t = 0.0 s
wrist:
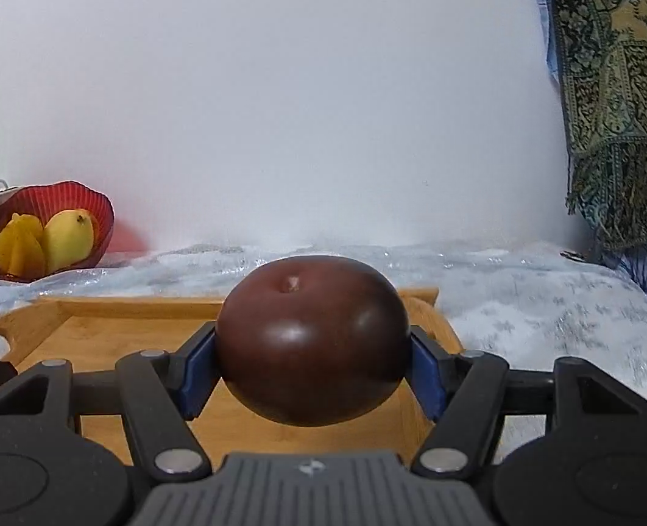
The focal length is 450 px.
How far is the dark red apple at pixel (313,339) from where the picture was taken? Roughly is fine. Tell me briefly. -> Roughly 5 inches from the viewpoint.
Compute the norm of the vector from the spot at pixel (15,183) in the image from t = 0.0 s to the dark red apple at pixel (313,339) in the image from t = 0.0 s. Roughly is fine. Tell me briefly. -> Somewhere around 33 inches.
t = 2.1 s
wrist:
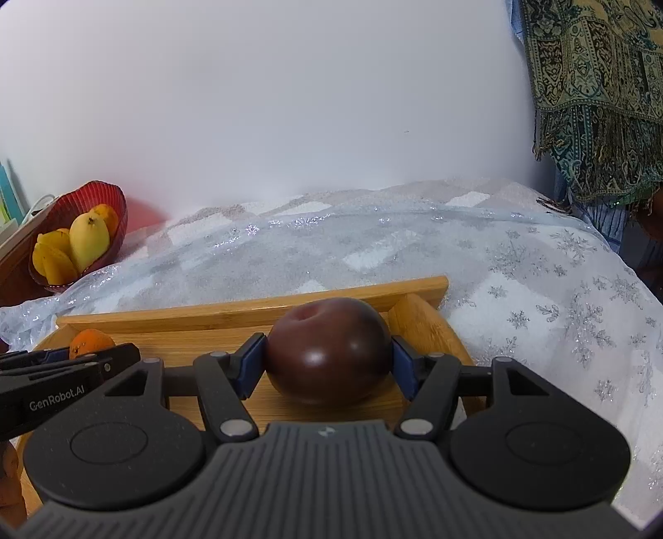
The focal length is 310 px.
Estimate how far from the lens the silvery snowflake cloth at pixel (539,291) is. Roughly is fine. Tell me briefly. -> It's about 8 inches away.
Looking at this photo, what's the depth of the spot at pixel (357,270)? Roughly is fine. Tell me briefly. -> It's roughly 11 inches from the lens.
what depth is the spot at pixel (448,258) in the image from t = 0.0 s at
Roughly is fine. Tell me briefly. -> Roughly 21 inches from the viewpoint.
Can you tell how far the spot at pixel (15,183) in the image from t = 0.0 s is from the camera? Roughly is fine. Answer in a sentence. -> The camera is 28 inches from the spot at pixel (15,183) in the image from t = 0.0 s.
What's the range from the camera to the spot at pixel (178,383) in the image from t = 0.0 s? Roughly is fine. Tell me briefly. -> 4 inches or so.
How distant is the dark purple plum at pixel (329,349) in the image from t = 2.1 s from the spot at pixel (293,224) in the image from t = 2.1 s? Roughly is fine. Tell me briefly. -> About 11 inches.
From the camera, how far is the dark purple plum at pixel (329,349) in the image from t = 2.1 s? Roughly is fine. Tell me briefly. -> I'd estimate 5 inches.
